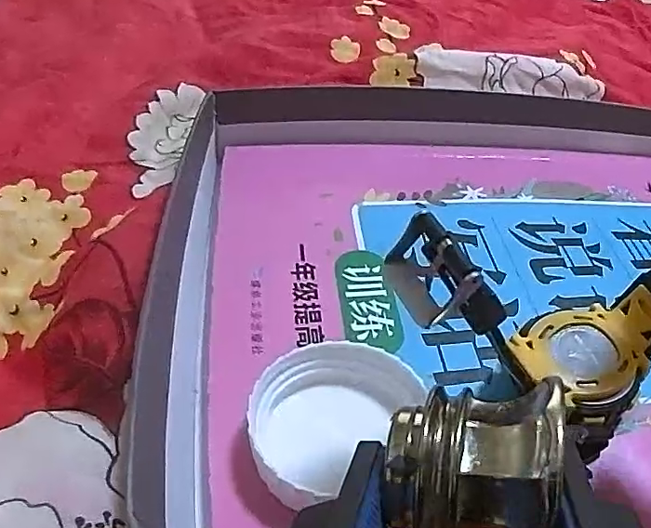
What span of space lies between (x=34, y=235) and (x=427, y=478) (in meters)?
0.20

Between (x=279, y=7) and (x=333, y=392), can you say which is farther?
(x=279, y=7)

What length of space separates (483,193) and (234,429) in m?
0.15

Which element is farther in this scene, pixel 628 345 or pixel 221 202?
pixel 221 202

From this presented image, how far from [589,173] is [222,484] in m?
0.23

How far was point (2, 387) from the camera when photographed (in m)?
0.17

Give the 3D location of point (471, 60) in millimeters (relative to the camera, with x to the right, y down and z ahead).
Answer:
(88, -132, 341)

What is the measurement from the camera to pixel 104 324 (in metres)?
0.19

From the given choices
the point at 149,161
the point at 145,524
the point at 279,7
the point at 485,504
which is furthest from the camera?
the point at 279,7

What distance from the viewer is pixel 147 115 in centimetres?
28.3

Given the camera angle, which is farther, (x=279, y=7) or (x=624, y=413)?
(x=279, y=7)

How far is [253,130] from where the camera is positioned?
0.27m

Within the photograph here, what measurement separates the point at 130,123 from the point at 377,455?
0.768 feet

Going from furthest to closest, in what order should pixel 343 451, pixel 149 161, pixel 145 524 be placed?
pixel 149 161 > pixel 343 451 > pixel 145 524

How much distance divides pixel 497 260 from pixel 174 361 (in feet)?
0.42

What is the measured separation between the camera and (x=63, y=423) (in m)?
0.16

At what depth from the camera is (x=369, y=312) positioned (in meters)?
0.20

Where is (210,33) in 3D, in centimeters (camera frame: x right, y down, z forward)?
(-9.1, -16.8, 39.3)

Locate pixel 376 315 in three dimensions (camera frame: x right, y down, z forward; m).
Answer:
(0.017, 0.018, 0.194)

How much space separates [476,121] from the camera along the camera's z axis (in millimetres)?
277

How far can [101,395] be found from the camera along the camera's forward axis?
16.7cm

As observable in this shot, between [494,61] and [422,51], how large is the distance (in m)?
0.05

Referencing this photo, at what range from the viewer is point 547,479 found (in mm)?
89
